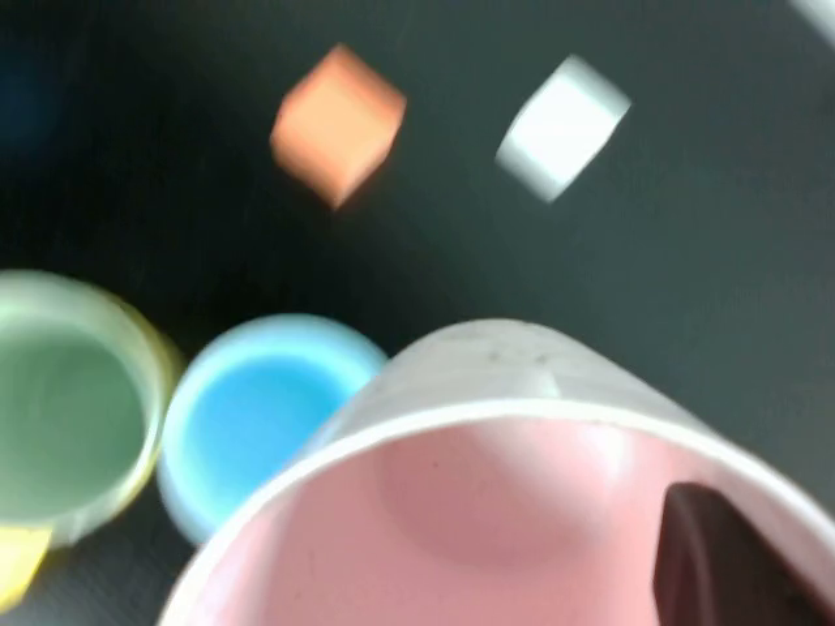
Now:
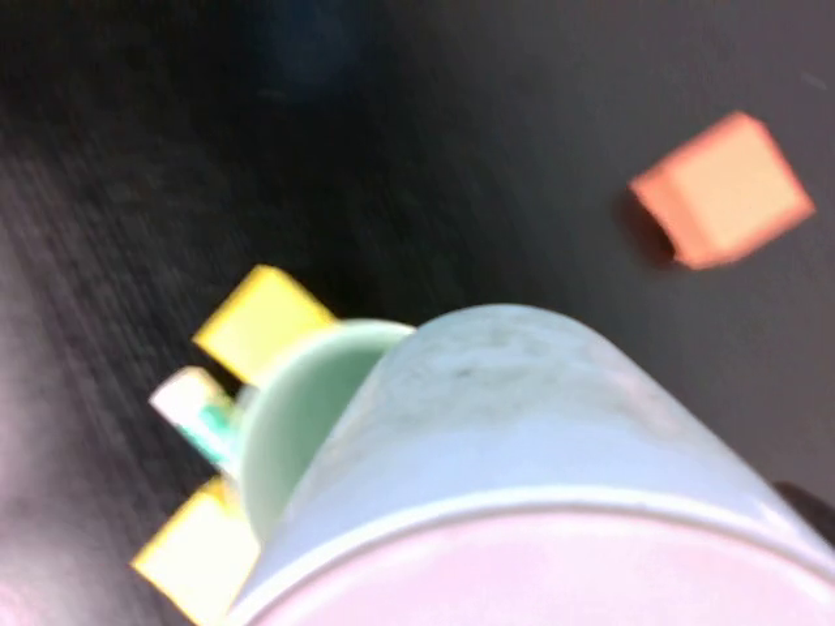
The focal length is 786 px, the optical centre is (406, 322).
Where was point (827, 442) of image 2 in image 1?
[527, 290]
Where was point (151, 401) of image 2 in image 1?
out of view
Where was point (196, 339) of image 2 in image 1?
out of view
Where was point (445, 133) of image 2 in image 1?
[106, 119]
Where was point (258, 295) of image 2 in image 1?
out of view
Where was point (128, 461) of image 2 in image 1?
out of view
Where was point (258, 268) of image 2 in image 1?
out of view
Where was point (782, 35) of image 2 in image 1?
out of view
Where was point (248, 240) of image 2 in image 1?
out of view
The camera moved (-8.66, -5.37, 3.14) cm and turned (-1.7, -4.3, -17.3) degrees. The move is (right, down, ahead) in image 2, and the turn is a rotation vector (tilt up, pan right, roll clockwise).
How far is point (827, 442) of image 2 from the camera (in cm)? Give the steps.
Same point in image 1: (527, 290)
Lens distortion: small
Without the rotation = (527, 290) rotated by (1.7, 4.3, 17.3) degrees = (595, 313)
Disparity in x = 595 − 827 = -232 px
Pixels from centre = 595 − 406 = 189 px
Depth = (focal length × move right − pixels from centre × move ahead) ÷ disparity = (786 × (-8.66) − 189 × 3.14) ÷ (-232) = (-6806.76 − 593.46) ÷ (-232) = -7400.22 ÷ (-232) = 31.9 cm
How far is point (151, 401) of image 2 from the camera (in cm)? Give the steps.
Same point in image 1: out of view, so can't triangulate
Depth ≈ 31.1 cm
